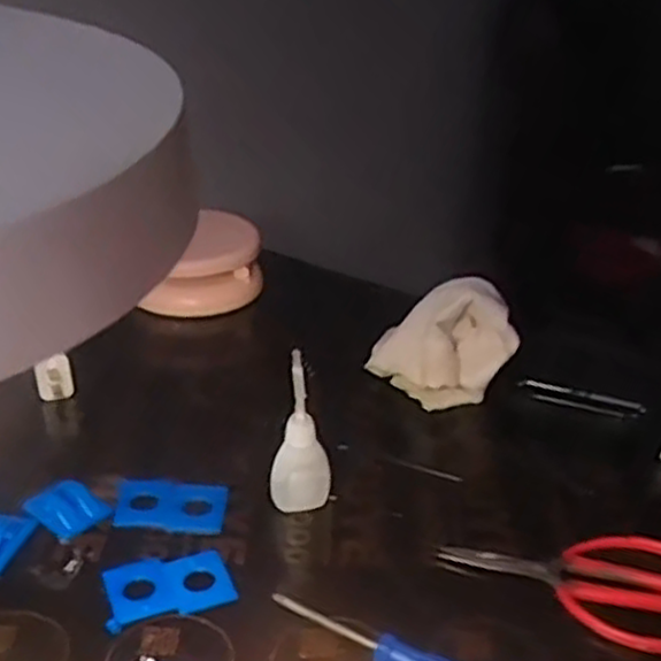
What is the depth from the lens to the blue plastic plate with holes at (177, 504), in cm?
52.1
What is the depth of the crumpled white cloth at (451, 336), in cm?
62.3
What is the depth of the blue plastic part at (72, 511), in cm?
50.3
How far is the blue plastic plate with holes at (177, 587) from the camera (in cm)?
46.1
